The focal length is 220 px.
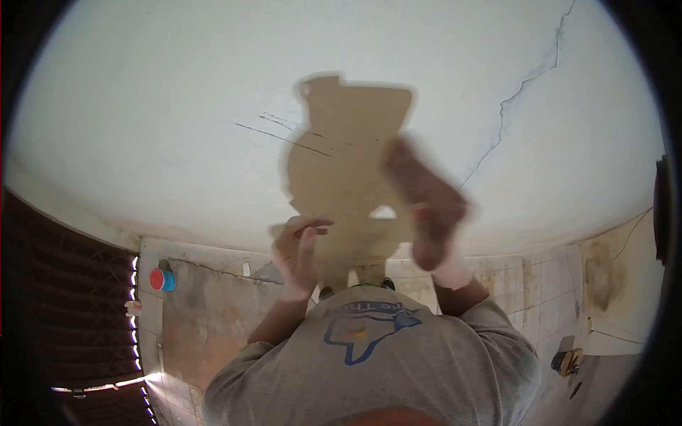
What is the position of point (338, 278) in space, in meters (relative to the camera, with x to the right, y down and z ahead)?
(0.006, 0.449, 1.393)

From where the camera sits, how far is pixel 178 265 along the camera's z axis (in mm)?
1401

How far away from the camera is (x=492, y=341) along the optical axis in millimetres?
184

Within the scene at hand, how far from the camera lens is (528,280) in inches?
49.76

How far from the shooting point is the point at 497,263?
1.356m

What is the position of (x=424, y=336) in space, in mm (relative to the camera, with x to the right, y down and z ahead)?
(114, 166, 236)

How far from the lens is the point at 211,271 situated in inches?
54.20

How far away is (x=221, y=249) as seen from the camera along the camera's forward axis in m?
1.476

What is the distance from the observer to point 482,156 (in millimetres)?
282

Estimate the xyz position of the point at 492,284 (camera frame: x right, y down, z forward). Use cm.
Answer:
(118.5, 57.5, 130.1)

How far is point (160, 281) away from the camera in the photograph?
1167mm

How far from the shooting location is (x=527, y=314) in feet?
3.845
